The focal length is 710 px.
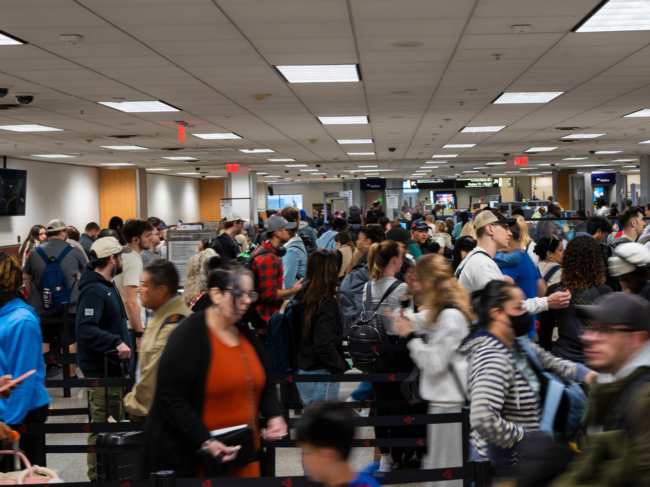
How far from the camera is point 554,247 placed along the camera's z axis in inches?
268

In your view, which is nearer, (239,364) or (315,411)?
(315,411)

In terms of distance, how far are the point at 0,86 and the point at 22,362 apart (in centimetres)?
634

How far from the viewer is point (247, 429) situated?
290 centimetres

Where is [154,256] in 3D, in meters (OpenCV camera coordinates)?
(-2.16, 0.17, 9.22)

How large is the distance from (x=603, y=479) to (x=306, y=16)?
4.88 meters

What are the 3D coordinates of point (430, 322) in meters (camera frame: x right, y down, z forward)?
(0.53, 0.39, 3.48)

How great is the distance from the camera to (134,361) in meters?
6.77

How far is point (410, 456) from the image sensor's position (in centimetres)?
523

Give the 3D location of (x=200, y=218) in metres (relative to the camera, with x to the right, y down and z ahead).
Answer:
(-6.64, -1.33, 38.79)

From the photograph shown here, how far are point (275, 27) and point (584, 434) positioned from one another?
455 cm

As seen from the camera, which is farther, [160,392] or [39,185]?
[39,185]

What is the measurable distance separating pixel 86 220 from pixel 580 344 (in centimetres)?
2486

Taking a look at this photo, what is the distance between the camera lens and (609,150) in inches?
857

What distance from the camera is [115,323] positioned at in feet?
16.1

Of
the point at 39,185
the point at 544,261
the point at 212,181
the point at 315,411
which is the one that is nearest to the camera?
the point at 315,411

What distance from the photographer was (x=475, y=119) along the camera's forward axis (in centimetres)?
1345

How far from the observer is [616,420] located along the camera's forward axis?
6.02ft

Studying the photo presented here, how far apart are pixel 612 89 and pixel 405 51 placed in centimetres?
426

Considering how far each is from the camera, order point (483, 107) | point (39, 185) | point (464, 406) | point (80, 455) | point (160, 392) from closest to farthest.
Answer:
point (160, 392) < point (464, 406) < point (80, 455) < point (483, 107) < point (39, 185)

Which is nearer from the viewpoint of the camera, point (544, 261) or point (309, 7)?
point (309, 7)

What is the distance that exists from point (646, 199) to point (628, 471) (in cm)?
2597

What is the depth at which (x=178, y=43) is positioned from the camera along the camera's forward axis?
6.84m
